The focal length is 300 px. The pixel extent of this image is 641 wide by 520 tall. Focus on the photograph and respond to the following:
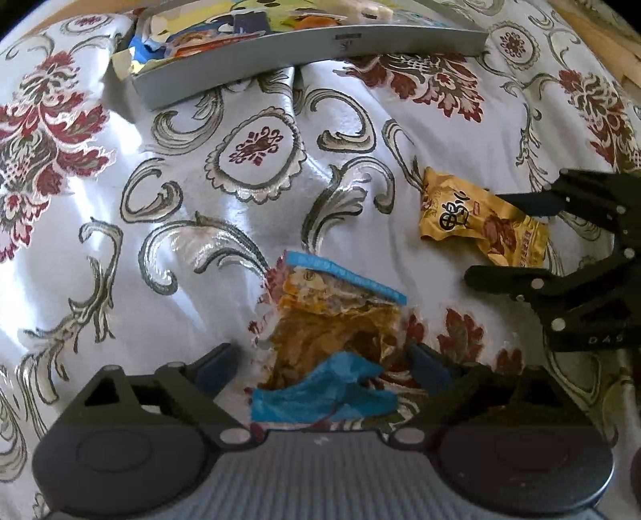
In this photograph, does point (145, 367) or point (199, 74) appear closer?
point (145, 367)

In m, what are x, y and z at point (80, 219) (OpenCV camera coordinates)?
(-0.147, -0.036, 0.133)

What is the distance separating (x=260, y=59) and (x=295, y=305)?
18.8 centimetres

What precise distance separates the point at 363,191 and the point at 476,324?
101 millimetres

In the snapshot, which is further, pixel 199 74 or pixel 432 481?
pixel 199 74

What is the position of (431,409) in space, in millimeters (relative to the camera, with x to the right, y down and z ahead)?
(29, 35, 69)

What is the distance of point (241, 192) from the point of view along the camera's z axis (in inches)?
6.01

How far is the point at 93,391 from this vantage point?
0.216ft

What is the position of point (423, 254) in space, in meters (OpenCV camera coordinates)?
(0.062, -0.014, 0.175)

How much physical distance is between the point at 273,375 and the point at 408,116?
0.651 feet

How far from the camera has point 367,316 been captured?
15.1 centimetres

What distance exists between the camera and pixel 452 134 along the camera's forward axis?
197 millimetres

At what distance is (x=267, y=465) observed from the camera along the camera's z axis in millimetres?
50

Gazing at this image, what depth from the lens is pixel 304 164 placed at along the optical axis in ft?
0.507

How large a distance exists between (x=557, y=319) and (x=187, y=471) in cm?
15.0

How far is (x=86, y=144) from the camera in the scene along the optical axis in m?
0.147

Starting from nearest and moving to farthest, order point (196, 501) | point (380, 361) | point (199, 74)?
point (196, 501)
point (380, 361)
point (199, 74)

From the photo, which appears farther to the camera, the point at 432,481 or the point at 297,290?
the point at 297,290

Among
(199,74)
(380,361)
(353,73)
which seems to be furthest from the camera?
(353,73)

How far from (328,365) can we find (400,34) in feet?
0.881

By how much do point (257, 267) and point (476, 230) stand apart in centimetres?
13.7

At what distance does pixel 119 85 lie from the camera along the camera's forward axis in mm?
160

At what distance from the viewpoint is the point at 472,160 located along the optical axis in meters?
0.197
